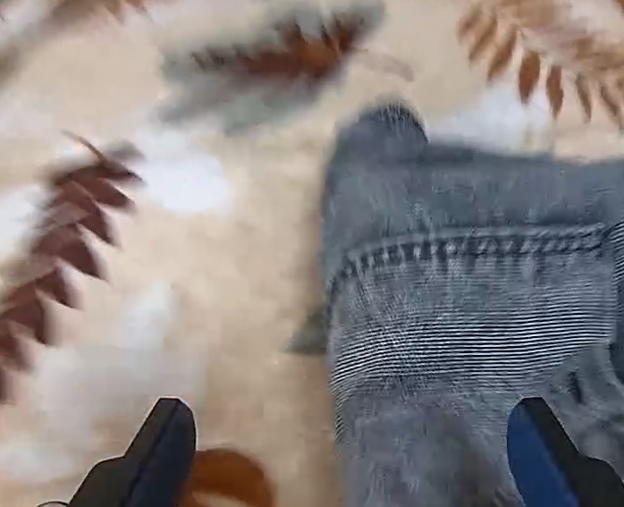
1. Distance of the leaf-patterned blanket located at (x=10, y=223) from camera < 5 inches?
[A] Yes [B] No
[B]
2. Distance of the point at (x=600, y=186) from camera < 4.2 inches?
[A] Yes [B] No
[B]
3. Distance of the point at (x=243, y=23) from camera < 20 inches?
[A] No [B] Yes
[B]
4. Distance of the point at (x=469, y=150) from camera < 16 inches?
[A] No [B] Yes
[B]
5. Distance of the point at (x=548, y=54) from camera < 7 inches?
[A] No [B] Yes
[A]
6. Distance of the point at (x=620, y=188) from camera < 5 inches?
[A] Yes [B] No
[B]
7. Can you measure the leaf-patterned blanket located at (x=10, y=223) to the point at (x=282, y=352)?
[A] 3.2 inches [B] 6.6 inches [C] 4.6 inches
[B]
